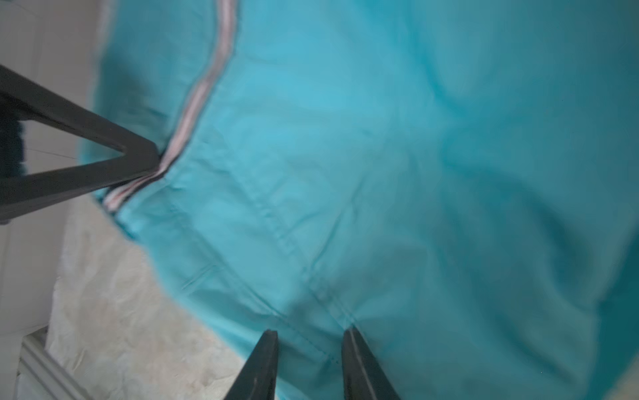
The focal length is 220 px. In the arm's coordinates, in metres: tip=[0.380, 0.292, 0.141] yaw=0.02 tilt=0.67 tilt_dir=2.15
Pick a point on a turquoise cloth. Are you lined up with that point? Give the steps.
Turquoise cloth: pixel (380, 173)
Spot straight below the gripper: (329, 316)
Gap right in the image: about 0.025 m
Gap up in the image: about 0.066 m
Image right, in the arm's axes = (cos(yaw), sin(yaw)) = (cos(0.02), sin(0.02)) = (1.000, 0.020)
Image up, in the arm's axes = (-sin(yaw), cos(yaw)) = (-0.020, 1.000)
Move = gap right * image right + gap up * image up = 0.025 * (1.000, 0.020) + 0.066 * (-0.020, 1.000) = (0.024, 0.067) m
New position = tip + move = (0.380, 0.292) + (0.024, 0.067) = (0.404, 0.359) m
Distance to move = sqrt(0.024^2 + 0.067^2) = 0.071 m
Lined up (within 0.02 m)? 0.071 >= 0.02, so no
